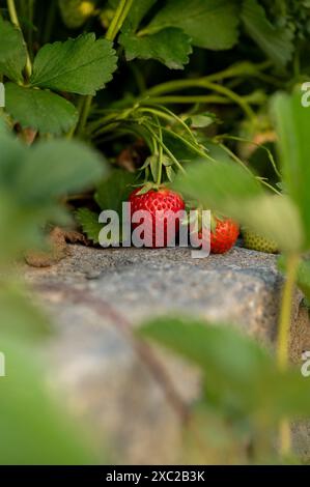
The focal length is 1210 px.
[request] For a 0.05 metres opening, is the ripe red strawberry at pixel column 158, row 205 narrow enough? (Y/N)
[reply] Y.
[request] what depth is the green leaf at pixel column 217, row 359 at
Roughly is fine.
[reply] Approx. 0.47 metres.
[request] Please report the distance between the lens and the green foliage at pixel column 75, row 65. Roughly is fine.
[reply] Approx. 0.66 metres.
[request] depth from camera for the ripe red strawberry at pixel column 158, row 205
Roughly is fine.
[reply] Approx. 0.69 metres.
